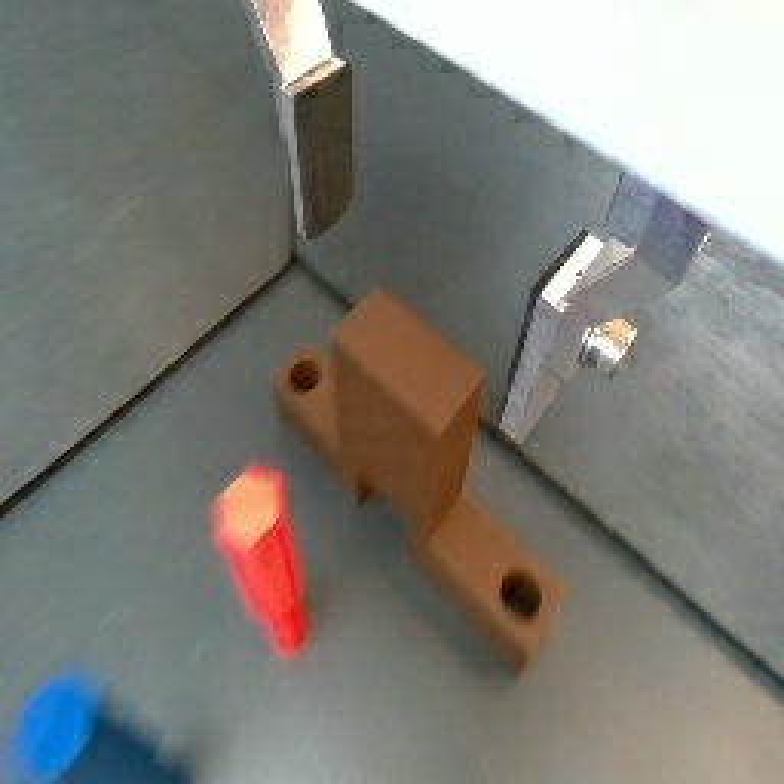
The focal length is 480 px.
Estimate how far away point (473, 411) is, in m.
0.200
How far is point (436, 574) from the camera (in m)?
0.244
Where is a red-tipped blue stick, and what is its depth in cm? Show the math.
Pixel: (264, 558)
Edge pixels: (227, 568), (294, 556)
Apparent span = sqrt((294 - 227)^2 + (568 - 556)^2) = 68 px
Physical span ≈ 2.4 cm
Distance from the camera = focal length * physical span / apparent span = 480 * 2.4 / 68 = 16.9 cm
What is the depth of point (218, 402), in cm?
31.3
